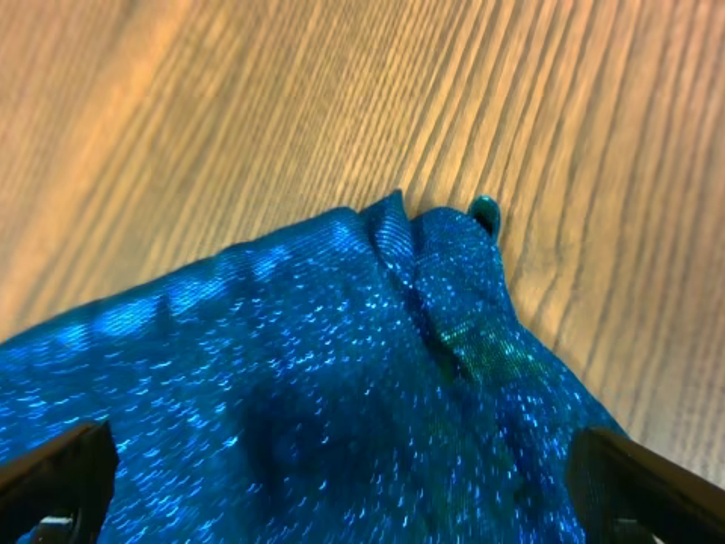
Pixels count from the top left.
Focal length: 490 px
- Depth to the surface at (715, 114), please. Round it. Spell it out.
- Nineteen centimetres.
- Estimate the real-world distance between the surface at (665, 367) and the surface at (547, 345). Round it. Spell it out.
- Four centimetres.
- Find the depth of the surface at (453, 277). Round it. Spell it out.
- Eighteen centimetres.
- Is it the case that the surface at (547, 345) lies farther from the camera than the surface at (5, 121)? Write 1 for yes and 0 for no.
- 0
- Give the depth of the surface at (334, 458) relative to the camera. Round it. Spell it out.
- Eighteen centimetres.
